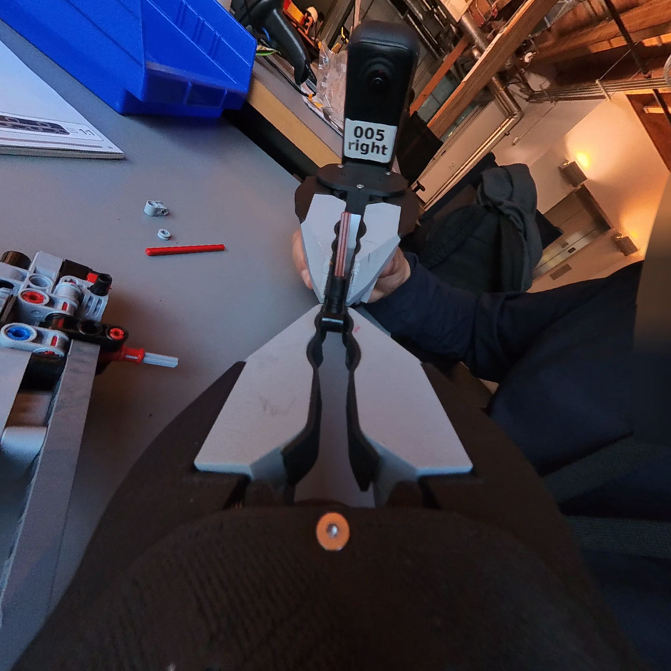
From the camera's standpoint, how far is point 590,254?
15.306 feet

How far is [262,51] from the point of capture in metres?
0.45

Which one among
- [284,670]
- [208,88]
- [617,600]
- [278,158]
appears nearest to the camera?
[284,670]

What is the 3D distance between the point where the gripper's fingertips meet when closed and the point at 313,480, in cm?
10.2

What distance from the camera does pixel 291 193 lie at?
1.349ft

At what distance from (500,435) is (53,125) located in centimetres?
31.5

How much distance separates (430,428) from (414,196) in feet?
0.65

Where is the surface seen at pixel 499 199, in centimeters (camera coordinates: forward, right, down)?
(95.8, 55.7, -46.4)

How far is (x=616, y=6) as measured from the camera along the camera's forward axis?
3255mm

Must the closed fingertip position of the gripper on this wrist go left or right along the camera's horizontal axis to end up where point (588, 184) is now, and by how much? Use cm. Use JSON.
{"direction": "right", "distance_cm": 378.3}

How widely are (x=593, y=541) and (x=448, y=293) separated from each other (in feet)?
0.93

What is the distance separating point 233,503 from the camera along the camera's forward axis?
59 mm

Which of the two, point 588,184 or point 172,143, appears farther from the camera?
point 588,184

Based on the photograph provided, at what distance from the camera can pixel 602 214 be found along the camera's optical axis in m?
4.33

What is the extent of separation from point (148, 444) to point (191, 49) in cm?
49.2

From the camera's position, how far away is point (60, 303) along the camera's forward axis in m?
0.10

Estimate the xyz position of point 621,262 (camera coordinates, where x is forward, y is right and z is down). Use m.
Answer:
(4.425, 4.502, -1.140)

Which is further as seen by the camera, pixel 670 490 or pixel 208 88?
pixel 208 88

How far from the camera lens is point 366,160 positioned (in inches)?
9.31

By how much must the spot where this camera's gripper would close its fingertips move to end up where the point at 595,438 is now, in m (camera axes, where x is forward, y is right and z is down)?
(0.060, 0.196, 0.093)

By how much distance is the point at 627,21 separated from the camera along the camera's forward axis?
315.7 cm

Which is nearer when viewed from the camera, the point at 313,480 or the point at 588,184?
the point at 313,480

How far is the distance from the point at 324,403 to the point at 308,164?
0.42 m

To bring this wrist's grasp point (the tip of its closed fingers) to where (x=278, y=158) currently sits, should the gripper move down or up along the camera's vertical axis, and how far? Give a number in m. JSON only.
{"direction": "up", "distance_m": 0.282}

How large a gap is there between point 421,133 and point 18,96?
3.40 m

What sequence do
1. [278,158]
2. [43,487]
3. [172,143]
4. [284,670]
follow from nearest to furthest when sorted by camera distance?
[284,670], [43,487], [172,143], [278,158]

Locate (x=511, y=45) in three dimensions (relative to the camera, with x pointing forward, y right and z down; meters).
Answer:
(2.641, 1.654, -2.716)
